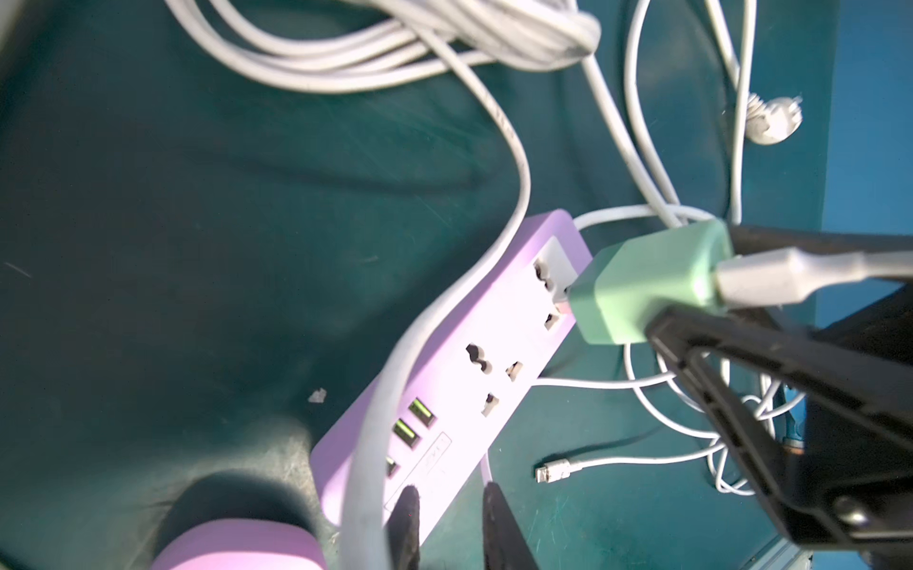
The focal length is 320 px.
[INFO] planar gripper move to the lilac case at pixel column 237, row 547: left by 7.3cm, down by 2.9cm
[INFO] camera-to-lilac case at pixel column 237, row 547 distance: 10.9cm
[INFO] lens-to-green charger at pixel column 647, row 281 distance: 10.5cm
